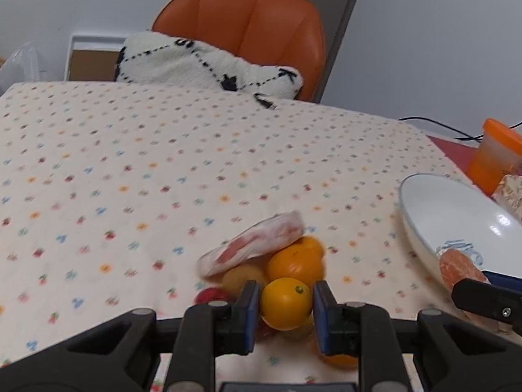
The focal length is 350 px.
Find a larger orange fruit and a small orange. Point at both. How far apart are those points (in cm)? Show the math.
Larger orange fruit: at (303, 264), depth ≈ 22.3 cm
Small orange: at (285, 298), depth ≈ 14.5 cm
Offset in the image plane ≈ 1.1 cm
Depth offset = 22.3 − 14.5 = 7.8 cm
Total distance = √(offset in the image plane² + depth offset²) = √(1.1² + 7.8²) = 7.9 cm
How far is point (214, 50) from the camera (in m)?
0.803
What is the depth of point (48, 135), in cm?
29.6
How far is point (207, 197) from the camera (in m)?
0.299
